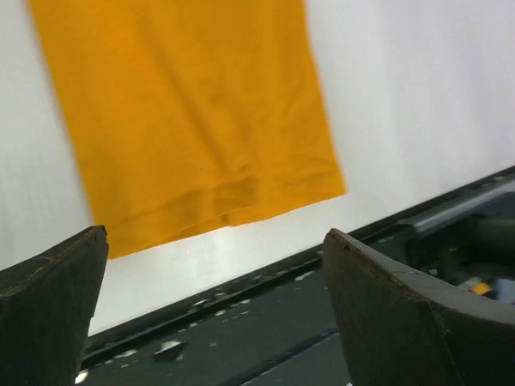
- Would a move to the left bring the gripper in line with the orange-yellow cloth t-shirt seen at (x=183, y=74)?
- Yes
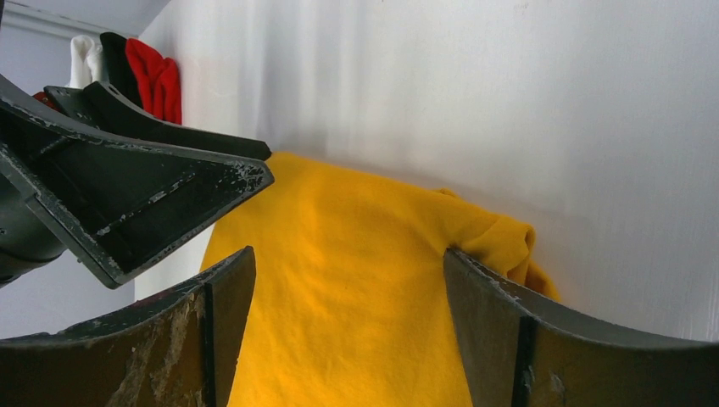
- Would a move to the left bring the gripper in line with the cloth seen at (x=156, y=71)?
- Yes
